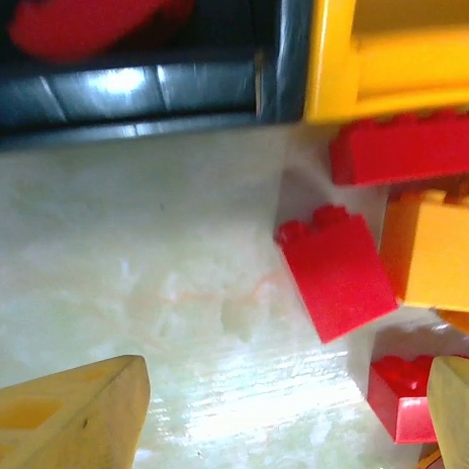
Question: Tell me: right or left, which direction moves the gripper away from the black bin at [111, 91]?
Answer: right

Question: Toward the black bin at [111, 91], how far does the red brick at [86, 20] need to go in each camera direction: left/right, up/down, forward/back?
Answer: 0.9 cm to the right, 2.3 cm down, 0.3 cm back

